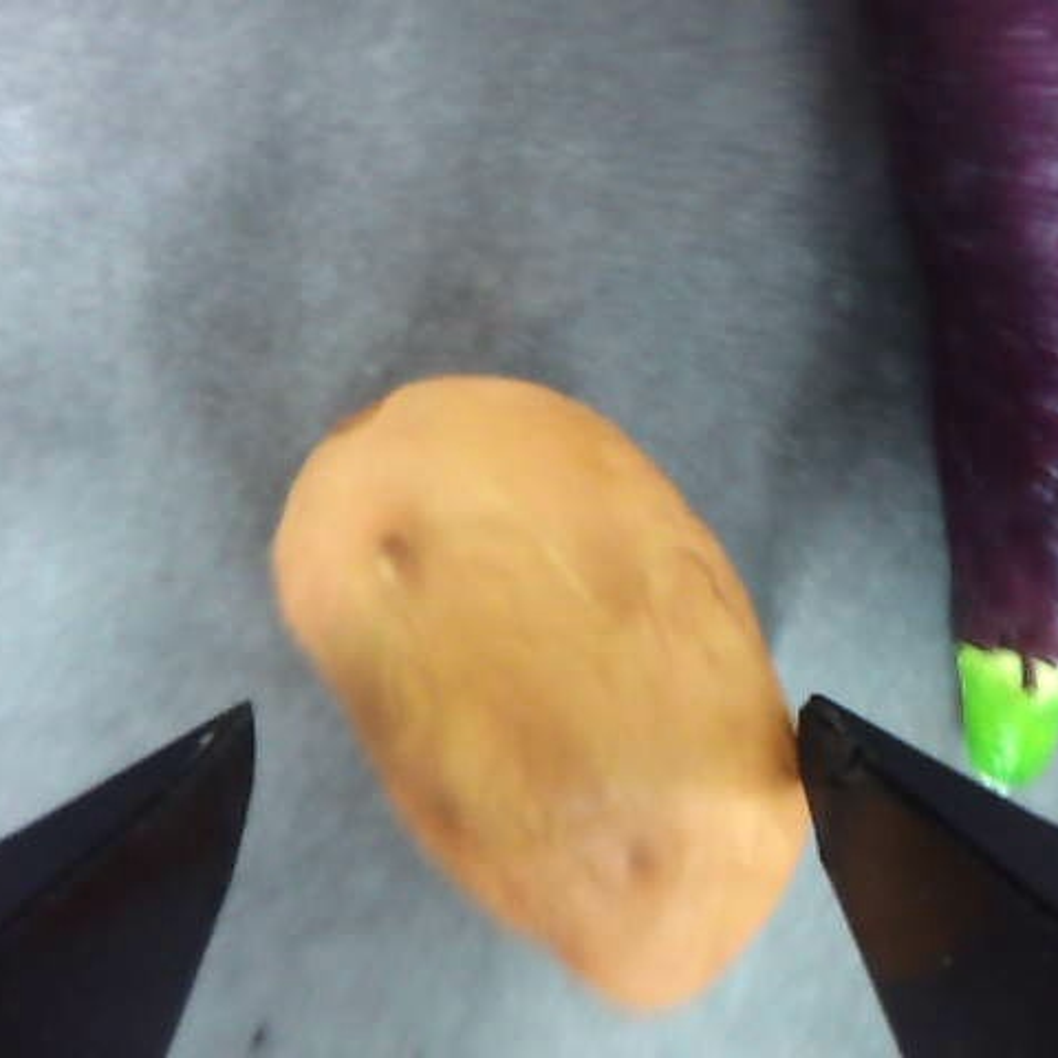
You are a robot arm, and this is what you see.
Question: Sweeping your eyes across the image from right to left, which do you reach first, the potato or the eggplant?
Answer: the eggplant

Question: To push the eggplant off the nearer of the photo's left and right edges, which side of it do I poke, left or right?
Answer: left

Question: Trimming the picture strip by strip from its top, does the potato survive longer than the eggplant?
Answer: yes

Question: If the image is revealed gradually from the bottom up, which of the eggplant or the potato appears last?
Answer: the eggplant

